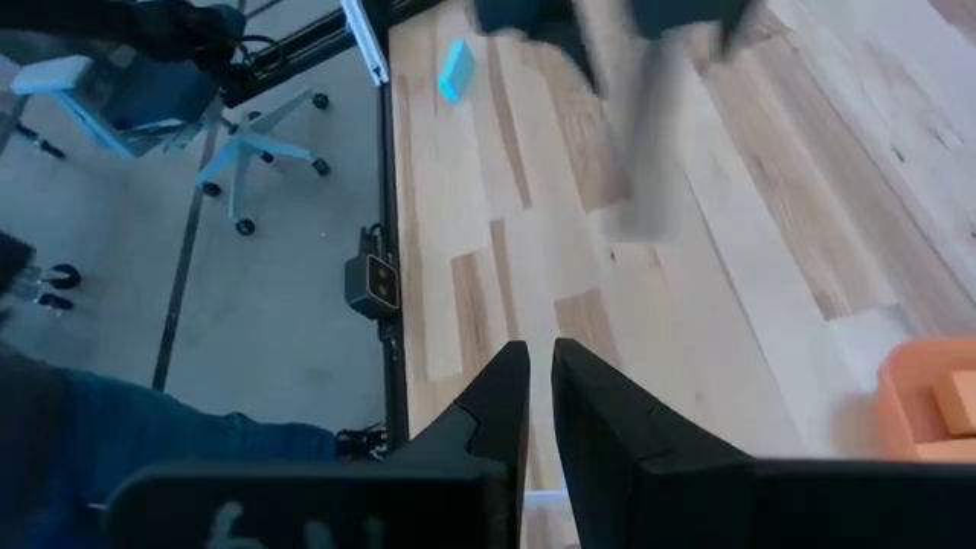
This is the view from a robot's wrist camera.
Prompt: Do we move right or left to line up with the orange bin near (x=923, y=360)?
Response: right

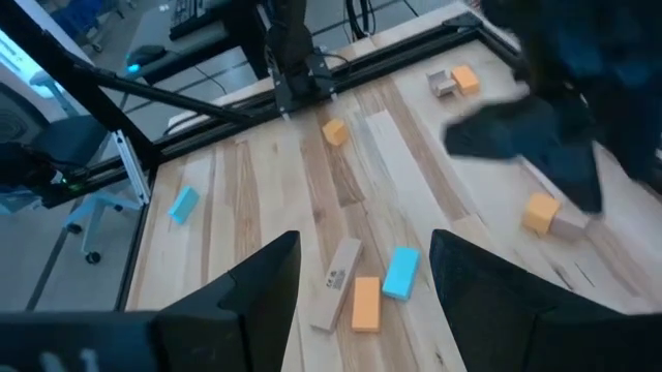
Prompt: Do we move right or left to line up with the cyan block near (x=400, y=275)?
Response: right

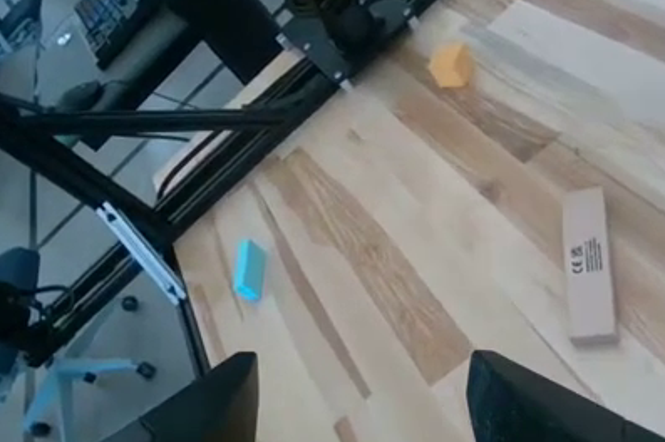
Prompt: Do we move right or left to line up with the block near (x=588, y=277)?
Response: right

